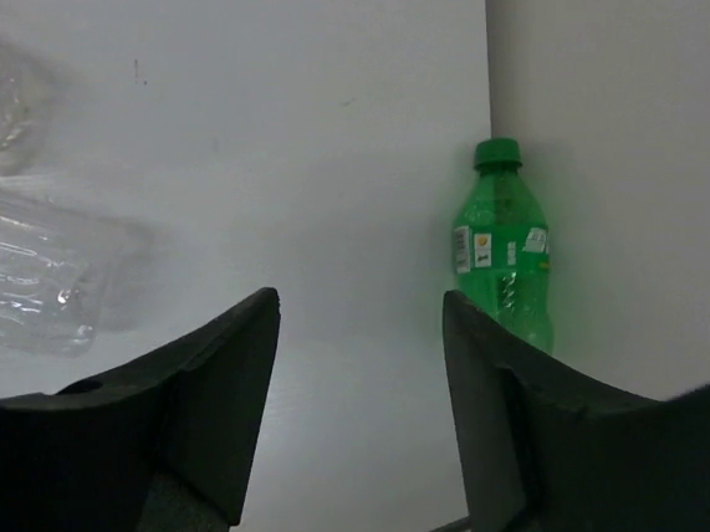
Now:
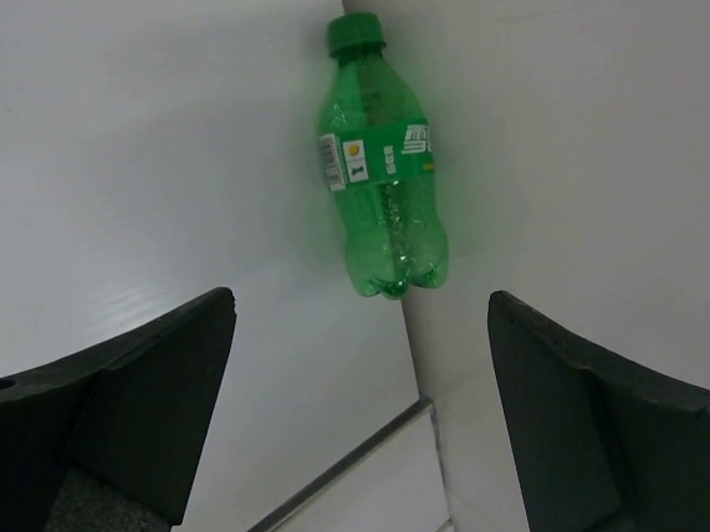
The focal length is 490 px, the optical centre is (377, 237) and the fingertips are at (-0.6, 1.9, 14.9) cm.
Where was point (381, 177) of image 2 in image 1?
[502, 266]
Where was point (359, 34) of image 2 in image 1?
[501, 153]
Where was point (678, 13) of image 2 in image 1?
out of view
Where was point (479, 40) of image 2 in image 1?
[603, 169]
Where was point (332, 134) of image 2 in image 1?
[466, 226]
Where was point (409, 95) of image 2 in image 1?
[535, 205]
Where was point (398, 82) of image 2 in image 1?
[527, 194]
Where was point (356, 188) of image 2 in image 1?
[479, 272]
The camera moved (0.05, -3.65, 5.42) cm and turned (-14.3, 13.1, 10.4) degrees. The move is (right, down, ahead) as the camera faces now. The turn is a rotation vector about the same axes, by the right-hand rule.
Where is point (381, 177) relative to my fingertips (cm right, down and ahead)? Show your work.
Same point in image 1: (502, 266)
Lens distortion: small
Corrected for the turn = (502, 266) rotated by (14.3, -13.1, -10.4) degrees = (381, 131)
Disparity in y = 131 − 177 = -46 px
Pixels from centre = 131 − 237 = -106 px
Depth = (focal length × move down − pixels from centre × move ahead) ÷ disparity = (490 × (-3.65) − (-106) × 5.42) ÷ (-46) = (-1788.5 − (-574.52)) ÷ (-46) = -1213.98 ÷ (-46) = 26.4 cm
Right of the camera = (x − centre x) × depth ÷ focal length = (381 − 377) × 26.4 ÷ 490 = 0.2 cm
Down from the camera = (y − centre y) × depth ÷ focal length = (177 − 237) × 26.4 ÷ 490 = -3.2 cm
Offset = (right, down, depth) − fingertips = (0.2, -3.2, 26.4) − (-0.6, 1.9, 14.9) = (0.8, -5.1, 11.5) cm
Between the fingers? no
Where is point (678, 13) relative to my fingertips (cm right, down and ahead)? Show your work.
Same point in image 1: out of view, so can't triangulate
Depth by eye ≈ 17.5 cm
Right of the camera ≈ 10.9 cm
Down from the camera ≈ -8.1 cm
Offset = (right, down, depth) − fingertips = (10.9, -8.1, 17.5) − (-0.6, 1.9, 14.9) = (11.5, -10.0, 2.6) cm
Between the fingers? no
